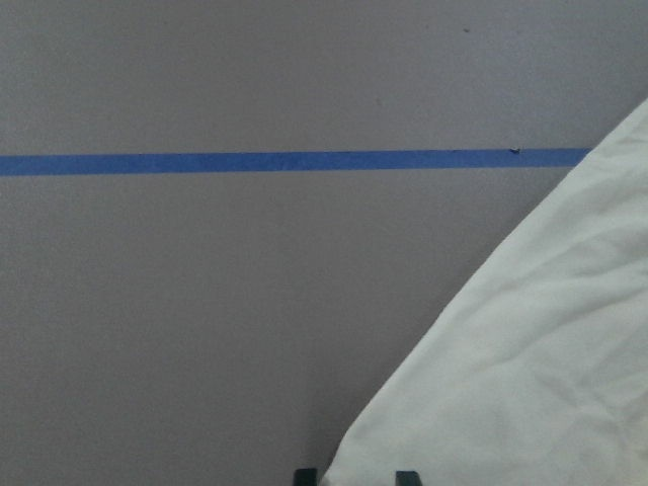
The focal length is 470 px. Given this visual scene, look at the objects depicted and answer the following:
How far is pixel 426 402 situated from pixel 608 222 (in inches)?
4.51

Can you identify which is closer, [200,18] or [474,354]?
[474,354]

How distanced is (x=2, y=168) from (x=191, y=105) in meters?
0.083

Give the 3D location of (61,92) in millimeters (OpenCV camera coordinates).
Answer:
(-121, -70, 215)

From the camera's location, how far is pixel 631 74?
9.74 inches

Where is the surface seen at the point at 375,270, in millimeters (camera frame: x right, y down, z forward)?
(21, 10, 192)

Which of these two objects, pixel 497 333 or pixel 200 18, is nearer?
pixel 497 333

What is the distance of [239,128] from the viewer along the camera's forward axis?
215 mm

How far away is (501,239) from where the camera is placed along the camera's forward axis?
20.2 cm

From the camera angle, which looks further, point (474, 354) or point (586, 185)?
point (586, 185)

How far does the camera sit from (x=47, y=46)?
0.740 feet

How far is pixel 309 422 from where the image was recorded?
0.548 ft

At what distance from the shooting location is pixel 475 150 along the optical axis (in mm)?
220

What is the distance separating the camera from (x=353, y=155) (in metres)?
0.213

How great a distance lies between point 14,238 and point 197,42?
12.5 cm

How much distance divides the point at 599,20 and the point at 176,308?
27.2 cm

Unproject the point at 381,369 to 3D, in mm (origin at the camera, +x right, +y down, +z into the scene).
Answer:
(21, 46, 177)

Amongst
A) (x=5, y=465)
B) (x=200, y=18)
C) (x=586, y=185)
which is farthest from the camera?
(x=200, y=18)

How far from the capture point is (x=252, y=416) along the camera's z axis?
0.546 feet

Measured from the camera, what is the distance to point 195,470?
0.520 ft

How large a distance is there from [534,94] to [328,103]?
0.342 feet

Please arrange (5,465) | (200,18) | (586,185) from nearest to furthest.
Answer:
(5,465)
(586,185)
(200,18)

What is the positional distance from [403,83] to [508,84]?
0.054 m
